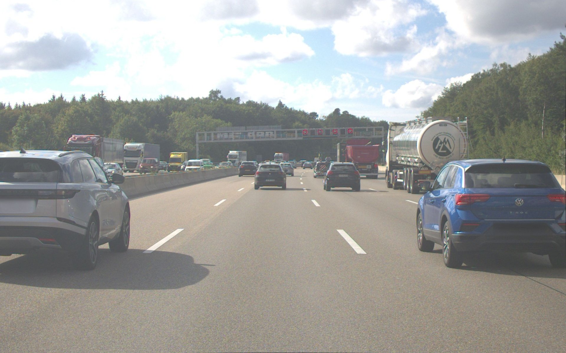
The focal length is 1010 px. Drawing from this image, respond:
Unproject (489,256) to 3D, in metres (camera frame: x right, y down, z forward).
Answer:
(2.58, 1.03, 12.53)

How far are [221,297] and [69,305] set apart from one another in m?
1.76

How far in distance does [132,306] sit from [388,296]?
285 cm

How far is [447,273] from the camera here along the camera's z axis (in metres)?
13.6

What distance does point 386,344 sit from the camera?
8.38m

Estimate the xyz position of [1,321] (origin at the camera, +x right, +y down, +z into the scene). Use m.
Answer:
(-2.66, 1.41, 9.62)

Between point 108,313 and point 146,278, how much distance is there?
306 centimetres

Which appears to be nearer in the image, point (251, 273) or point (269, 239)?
point (251, 273)

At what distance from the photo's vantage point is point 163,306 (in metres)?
10.5

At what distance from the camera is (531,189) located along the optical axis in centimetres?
1239

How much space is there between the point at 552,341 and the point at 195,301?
406cm

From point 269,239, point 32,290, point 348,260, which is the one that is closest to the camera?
point 32,290

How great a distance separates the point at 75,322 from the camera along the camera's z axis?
9509 mm

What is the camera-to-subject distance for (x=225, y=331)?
9.09m

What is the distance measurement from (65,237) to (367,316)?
153 inches

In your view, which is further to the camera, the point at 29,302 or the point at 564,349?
the point at 29,302

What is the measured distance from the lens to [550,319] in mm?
9802

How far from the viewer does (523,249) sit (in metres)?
12.3

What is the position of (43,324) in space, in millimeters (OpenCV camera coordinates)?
(-2205, 1401, 9381)

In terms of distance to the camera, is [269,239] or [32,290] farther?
[269,239]

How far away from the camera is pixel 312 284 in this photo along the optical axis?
1249cm

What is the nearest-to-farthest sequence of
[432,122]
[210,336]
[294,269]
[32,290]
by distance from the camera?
[210,336], [32,290], [294,269], [432,122]

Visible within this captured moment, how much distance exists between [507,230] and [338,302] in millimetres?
2676
